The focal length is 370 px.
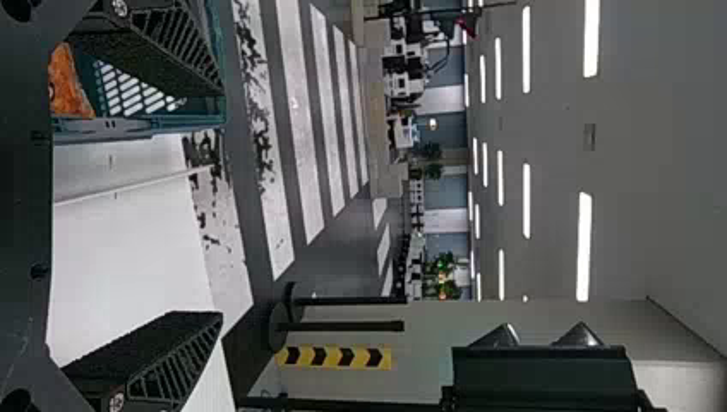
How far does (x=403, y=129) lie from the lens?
9.025 meters

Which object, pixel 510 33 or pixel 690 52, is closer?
pixel 690 52

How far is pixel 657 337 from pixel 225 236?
2696mm

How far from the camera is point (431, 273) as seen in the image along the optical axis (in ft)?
35.485

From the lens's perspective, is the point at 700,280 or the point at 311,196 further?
the point at 311,196

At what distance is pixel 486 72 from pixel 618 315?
26.040ft

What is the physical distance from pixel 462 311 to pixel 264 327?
58.69 inches

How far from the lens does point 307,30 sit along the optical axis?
142.69 inches

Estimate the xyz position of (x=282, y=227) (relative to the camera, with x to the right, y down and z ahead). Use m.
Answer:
(-0.607, 0.173, 2.770)

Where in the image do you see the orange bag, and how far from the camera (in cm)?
(69, 83), 32.4 cm

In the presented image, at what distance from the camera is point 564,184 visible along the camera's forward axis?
14.587 ft

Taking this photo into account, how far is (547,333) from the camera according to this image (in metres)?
2.482

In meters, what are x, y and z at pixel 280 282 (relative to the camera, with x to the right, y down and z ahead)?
(-0.604, 0.567, 2.699)

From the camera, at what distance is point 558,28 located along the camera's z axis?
436.1 cm

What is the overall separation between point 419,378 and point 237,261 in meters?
1.373

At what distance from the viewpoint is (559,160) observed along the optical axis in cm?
458.4

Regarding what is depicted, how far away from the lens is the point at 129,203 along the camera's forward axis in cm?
46.6
